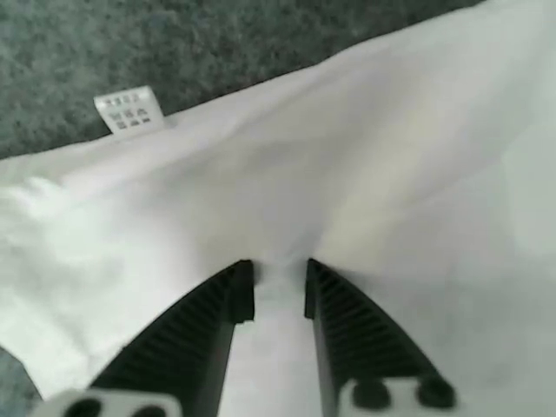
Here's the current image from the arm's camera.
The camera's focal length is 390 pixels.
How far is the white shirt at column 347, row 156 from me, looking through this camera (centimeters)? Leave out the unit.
12.2
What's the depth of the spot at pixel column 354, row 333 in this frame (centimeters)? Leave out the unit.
9.5
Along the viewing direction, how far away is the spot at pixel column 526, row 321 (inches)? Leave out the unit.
5.2
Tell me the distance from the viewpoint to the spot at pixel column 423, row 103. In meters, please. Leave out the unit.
0.120
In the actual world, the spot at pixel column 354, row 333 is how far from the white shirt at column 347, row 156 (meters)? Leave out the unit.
0.054
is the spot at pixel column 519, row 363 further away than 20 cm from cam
no
